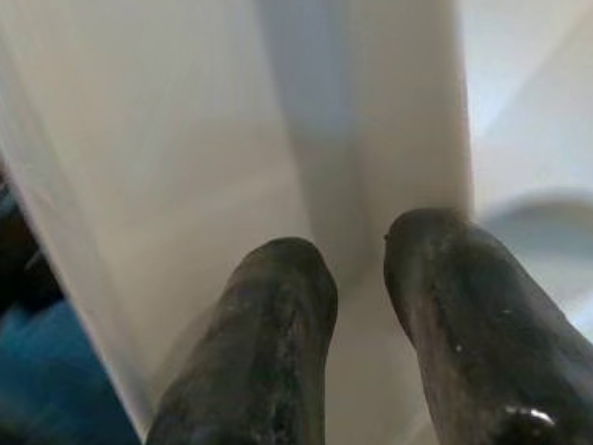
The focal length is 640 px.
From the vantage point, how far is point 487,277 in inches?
2.85

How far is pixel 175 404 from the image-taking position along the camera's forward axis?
64 millimetres

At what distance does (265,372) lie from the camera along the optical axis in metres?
0.066

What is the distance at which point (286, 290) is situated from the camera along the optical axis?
0.077 meters

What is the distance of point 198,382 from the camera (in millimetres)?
65

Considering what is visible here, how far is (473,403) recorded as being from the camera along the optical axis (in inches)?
2.50

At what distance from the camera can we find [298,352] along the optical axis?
70 mm

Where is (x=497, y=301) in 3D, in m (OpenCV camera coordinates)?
(0.021, 0.008, 0.069)

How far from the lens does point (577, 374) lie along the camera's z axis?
0.062m

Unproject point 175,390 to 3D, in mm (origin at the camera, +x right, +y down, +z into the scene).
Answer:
(-12, 17, 66)

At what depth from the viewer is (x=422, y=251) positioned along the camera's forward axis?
0.272 ft
